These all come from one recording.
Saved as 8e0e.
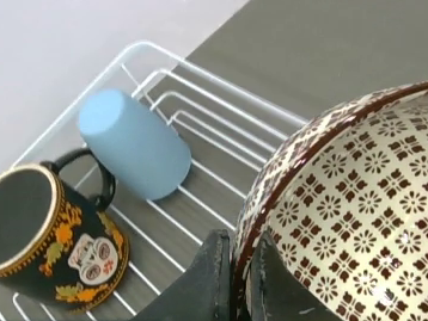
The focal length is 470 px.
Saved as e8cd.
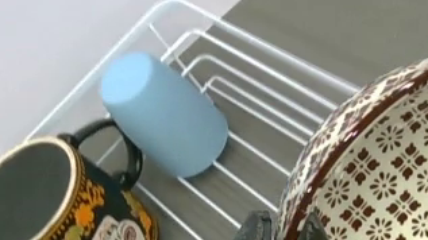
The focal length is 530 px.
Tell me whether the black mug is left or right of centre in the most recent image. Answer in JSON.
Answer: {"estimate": "left"}
